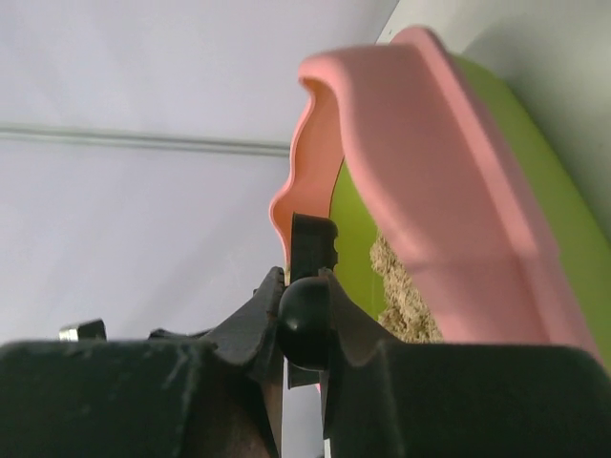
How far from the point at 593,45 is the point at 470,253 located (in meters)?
0.16

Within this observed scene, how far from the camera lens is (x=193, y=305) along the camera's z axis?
2.735 feet

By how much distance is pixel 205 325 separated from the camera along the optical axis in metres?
0.83

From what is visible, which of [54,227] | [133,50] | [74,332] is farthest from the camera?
[54,227]

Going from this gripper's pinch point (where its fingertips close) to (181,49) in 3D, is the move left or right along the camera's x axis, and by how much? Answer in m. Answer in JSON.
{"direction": "left", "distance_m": 0.199}

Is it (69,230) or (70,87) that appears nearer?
(70,87)

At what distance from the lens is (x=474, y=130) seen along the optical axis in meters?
0.20

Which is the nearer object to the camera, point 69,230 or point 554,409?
point 554,409

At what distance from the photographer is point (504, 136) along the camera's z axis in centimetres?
18.8

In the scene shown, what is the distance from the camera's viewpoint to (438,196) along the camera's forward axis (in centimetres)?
18.1

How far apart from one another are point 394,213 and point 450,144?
5.6 centimetres

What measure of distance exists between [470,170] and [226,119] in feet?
2.31

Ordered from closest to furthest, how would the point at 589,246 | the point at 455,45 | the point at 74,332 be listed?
the point at 589,246 < the point at 455,45 < the point at 74,332

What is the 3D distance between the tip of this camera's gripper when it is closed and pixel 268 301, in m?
0.05

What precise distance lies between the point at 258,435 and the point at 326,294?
0.05 meters

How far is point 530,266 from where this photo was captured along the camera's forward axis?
0.517 ft

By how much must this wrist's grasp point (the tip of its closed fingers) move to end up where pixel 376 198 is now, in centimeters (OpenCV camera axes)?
(3.6, -3.4, 3.5)

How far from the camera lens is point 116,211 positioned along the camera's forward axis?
836 millimetres

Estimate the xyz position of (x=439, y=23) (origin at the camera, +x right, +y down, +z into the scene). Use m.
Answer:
(0.137, -0.214, 0.379)

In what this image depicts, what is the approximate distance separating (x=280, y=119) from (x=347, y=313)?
76.7 centimetres

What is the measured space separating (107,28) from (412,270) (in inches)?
23.70

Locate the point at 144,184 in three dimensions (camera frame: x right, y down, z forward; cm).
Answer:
(-37.9, -10.9, 86.3)

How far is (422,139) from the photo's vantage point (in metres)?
0.20

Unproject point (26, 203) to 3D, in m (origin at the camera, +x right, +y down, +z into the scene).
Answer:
(-0.609, -0.060, 0.797)

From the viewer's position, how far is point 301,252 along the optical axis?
0.20 m

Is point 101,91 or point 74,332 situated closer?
point 74,332

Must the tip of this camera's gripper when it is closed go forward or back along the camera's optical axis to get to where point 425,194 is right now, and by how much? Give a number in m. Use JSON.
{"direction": "forward", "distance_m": 0.031}
